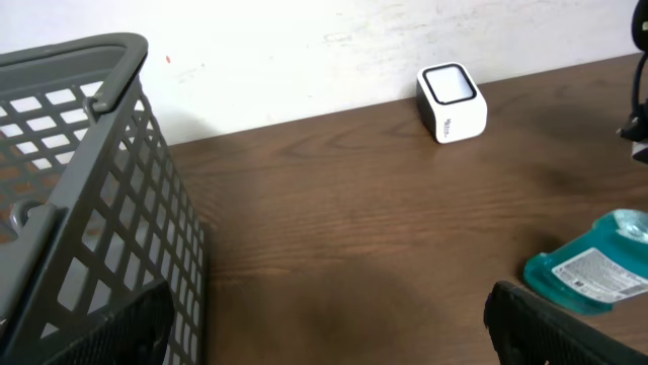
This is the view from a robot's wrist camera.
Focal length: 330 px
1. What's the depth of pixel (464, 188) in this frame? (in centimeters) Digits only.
48.4
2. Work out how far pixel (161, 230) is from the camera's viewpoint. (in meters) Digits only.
0.289
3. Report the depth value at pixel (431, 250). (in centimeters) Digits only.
41.8
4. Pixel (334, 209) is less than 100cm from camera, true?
Yes.
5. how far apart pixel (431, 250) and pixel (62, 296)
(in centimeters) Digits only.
36.9
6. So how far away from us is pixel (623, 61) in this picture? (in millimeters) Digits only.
665
